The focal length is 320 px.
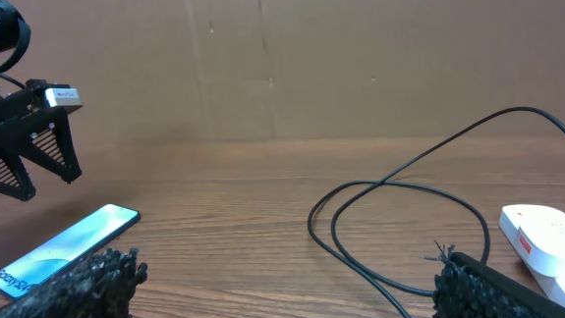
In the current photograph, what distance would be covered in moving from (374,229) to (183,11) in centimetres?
49.9

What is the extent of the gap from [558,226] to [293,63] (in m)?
0.449

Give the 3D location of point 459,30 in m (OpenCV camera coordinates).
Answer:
(0.291, -0.211, 0.509)

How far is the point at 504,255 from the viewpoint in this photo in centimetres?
31.6

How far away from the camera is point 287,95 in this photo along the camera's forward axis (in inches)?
24.08

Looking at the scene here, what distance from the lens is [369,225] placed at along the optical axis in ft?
1.253

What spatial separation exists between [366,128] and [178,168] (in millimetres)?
359

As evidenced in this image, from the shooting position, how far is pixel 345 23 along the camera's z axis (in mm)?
536

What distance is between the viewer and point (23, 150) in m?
0.326

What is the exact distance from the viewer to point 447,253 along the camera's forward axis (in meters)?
0.325

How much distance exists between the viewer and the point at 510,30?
49.5 cm

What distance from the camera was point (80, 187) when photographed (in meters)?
0.555

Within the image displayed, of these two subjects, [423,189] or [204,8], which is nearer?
[423,189]

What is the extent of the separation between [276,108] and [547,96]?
0.476 m

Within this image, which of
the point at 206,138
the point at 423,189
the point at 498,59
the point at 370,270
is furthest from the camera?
the point at 206,138

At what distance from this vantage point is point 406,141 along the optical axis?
581 millimetres

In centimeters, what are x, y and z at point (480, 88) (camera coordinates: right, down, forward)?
(34.7, -12.3, 54.2)

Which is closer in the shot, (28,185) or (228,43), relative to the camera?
(28,185)

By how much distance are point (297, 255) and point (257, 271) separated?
1.78 inches

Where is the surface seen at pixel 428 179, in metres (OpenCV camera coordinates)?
(0.215, 0.030, 0.463)

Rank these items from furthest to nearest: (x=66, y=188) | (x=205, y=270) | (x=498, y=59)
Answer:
(x=66, y=188) > (x=498, y=59) > (x=205, y=270)

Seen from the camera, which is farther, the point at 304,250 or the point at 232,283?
the point at 304,250

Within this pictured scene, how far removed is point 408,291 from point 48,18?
2.569 feet
